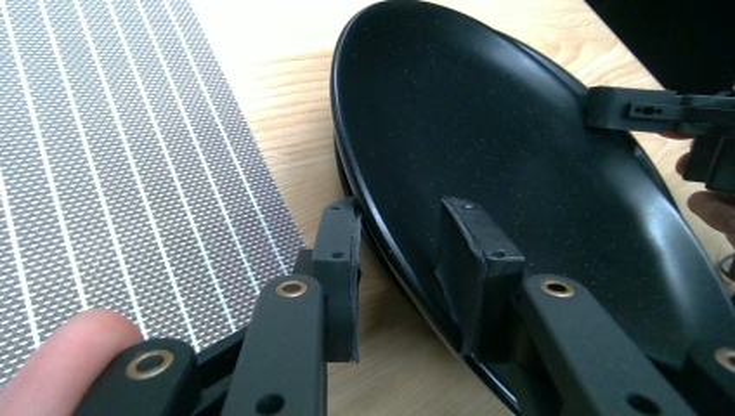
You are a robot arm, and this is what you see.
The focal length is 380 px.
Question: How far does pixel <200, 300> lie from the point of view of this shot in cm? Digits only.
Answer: 13.0

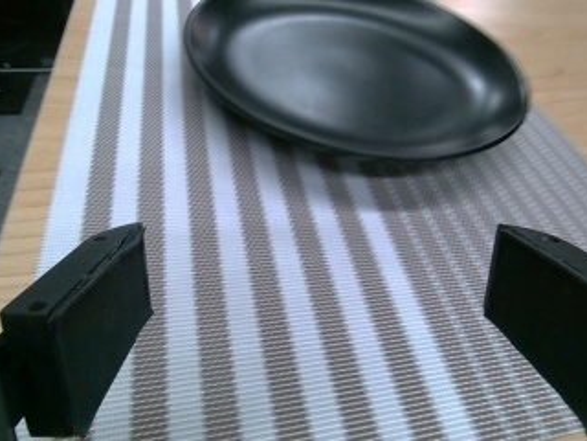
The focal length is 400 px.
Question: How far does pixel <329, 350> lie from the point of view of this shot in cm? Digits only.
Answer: 14.8

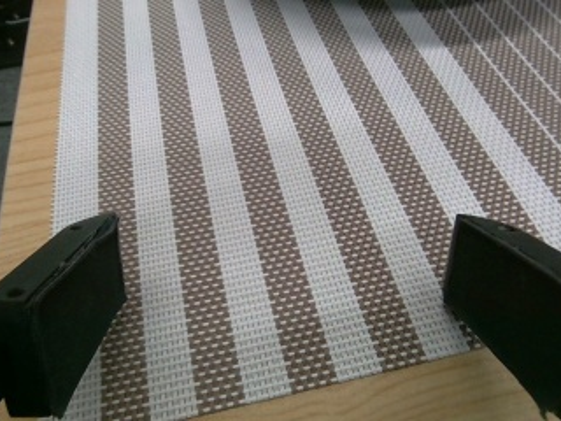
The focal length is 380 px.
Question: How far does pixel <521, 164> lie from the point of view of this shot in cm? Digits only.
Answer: 12.5

